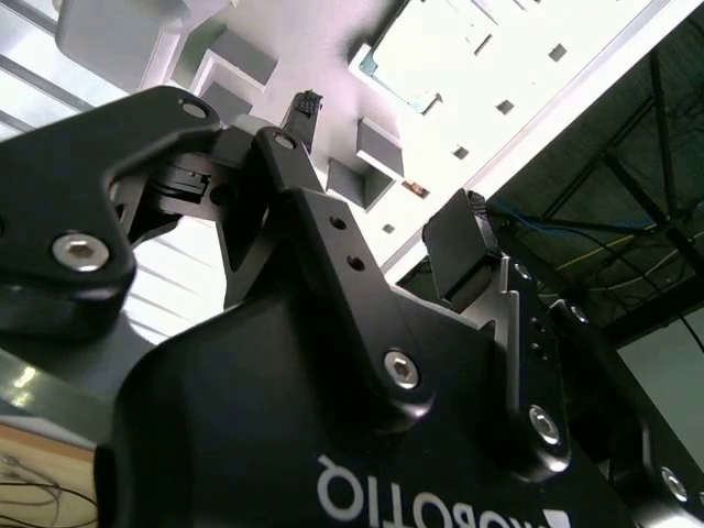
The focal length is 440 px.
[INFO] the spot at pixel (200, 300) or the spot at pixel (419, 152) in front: The spot at pixel (419, 152).
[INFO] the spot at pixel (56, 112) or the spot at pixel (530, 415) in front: The spot at pixel (530, 415).
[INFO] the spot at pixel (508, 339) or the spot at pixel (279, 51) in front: The spot at pixel (508, 339).
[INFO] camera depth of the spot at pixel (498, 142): 0.293 metres.
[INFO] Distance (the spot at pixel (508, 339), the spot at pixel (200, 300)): 0.312 metres.
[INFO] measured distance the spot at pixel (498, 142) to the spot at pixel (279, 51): 0.153 metres.
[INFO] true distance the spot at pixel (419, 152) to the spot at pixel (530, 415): 0.244 metres.
